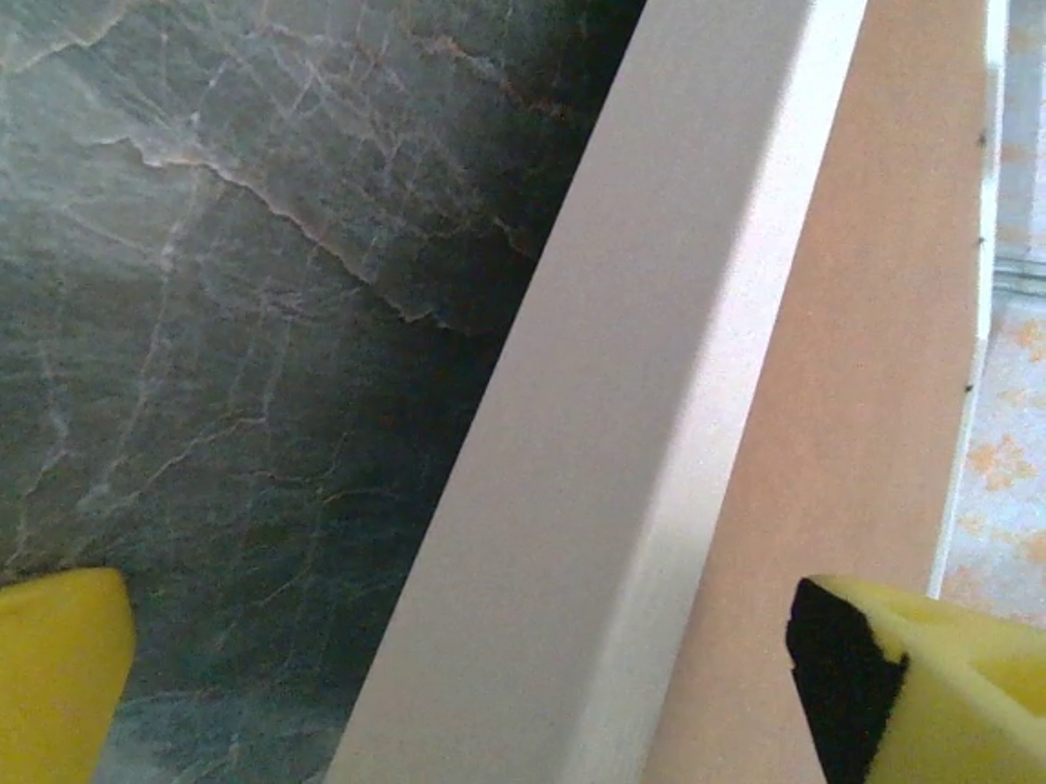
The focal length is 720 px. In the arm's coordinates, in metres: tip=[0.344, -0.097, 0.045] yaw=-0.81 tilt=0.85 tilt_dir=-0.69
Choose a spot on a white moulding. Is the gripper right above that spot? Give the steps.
White moulding: pixel (523, 666)
Going straight down, the gripper lands at: (464, 614)
Error right in the image ~ -0.009 m, after correcting for the viewing angle (in raw pixels, the point is right of the landing spot)
Error up in the image ~ 0.009 m, after correcting for the viewing angle (in raw pixels, the point is below the landing spot)
Image right, in the arm's axes = (cos(yaw), sin(yaw)) = (cos(-0.81), sin(-0.81)) = (0.689, -0.724)
Image up, in the arm's axes = (-sin(yaw), cos(yaw)) = (0.724, 0.689)
Move = error right * image right + error up * image up = -0.009 * (0.689, -0.724) + 0.009 * (0.724, 0.689) = (0.000, 0.013) m
Target = tip + move = (0.344, -0.097) + (0.000, 0.013) = (0.344, -0.084) m
Distance to move = sqrt(0.000**2 + 0.013**2) = 0.013 m
Lined up (within 0.02 m)? 0.013 < 0.02, so yes
